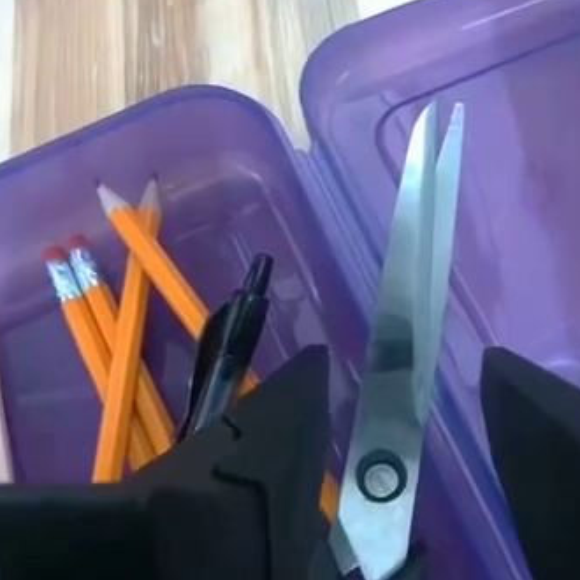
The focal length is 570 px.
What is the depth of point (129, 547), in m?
0.036
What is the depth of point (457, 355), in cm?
16.3
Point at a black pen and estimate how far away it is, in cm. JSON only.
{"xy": [227, 329], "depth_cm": 15.0}
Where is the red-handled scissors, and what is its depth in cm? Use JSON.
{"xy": [413, 250], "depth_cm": 12.3}
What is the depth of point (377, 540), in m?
0.121
